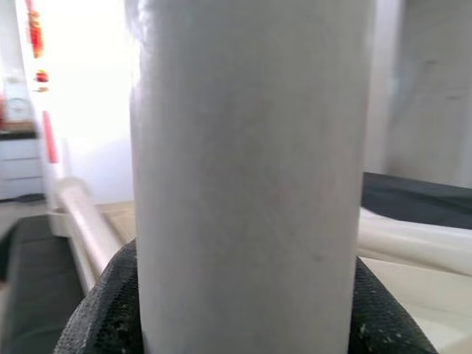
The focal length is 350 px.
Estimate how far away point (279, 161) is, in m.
0.054
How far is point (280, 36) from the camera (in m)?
0.052
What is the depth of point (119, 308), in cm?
6.2
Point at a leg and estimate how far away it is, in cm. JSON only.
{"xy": [248, 173], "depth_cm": 5.3}
